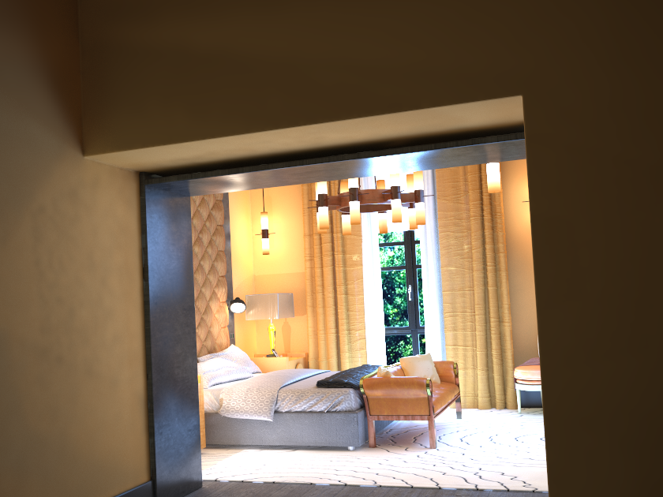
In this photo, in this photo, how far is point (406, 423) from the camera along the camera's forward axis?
7.12 m

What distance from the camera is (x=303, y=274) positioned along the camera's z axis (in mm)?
8768

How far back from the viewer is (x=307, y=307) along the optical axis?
8.50 m

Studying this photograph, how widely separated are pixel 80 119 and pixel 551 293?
2.80 metres

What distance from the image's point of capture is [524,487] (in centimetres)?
449

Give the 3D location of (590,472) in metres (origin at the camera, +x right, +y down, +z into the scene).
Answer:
(1.17, 1.01, 3.11)

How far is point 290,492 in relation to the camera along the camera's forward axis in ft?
15.5

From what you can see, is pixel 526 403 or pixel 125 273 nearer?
pixel 125 273

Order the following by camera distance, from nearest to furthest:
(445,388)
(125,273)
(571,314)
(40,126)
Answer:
(571,314) → (40,126) → (125,273) → (445,388)

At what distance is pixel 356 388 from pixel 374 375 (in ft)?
1.20

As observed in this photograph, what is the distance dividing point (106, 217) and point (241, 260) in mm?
4434

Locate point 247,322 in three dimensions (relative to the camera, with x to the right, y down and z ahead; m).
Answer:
(-1.05, 0.92, 8.72)

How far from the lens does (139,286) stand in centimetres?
453

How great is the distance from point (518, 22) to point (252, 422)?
13.7 feet

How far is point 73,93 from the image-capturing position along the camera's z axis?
160 inches

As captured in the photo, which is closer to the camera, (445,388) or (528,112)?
(528,112)

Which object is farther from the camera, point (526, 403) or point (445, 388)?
point (526, 403)

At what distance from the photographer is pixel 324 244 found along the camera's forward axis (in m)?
8.46

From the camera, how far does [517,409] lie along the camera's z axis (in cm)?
760

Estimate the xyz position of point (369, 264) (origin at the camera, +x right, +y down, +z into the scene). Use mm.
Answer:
(457, 194, 8352)

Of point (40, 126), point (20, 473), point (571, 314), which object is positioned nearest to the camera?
point (571, 314)

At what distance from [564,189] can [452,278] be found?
15.9ft

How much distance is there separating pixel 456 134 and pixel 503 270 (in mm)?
4035
